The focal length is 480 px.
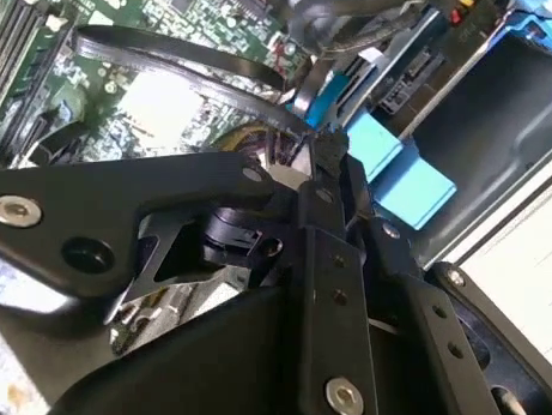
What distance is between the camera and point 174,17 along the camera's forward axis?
306 mm

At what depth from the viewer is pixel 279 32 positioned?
0.302m

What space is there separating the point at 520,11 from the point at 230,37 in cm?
18.3

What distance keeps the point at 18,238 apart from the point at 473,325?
0.089m

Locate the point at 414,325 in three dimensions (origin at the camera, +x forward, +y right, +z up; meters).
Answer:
(0.085, 0.025, -0.021)

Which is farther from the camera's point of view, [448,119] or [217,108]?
[217,108]

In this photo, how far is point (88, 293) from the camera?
0.066 metres

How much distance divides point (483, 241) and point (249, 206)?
0.124 metres

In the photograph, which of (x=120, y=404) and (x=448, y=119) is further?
(x=448, y=119)

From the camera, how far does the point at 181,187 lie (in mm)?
94

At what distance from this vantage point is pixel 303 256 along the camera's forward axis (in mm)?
90

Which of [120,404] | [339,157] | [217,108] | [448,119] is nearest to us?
[120,404]

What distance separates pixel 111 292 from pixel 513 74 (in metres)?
0.248

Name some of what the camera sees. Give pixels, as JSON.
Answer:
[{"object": "blue wire", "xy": [329, 96]}]

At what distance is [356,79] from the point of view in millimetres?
236

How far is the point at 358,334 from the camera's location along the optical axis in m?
0.077

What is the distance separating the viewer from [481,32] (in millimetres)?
162

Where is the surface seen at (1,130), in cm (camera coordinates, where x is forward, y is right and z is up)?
(33.6, -18.8, 5.3)
